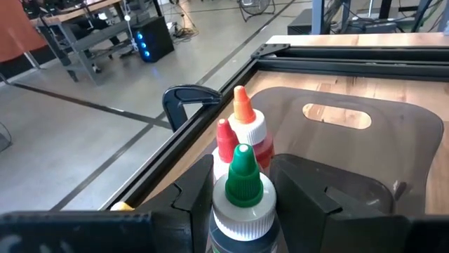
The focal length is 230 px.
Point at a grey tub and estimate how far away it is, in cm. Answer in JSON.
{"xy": [351, 161], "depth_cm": 23.7}
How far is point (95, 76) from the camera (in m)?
3.06
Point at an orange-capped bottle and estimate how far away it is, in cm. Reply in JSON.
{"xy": [245, 121], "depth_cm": 15.5}
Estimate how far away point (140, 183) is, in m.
0.26
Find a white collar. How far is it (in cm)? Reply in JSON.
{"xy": [241, 215], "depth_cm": 8.4}
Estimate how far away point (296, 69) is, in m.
0.41
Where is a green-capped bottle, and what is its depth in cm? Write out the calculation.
Location: (243, 184)
Opposite edges: (212, 198), (275, 198)
Apparent size = 275 - 212 = 63 px
Physical size ~ 2.5 cm
Depth = focal length * physical size / apparent size = 230 * 2.5 / 63 = 9.1 cm
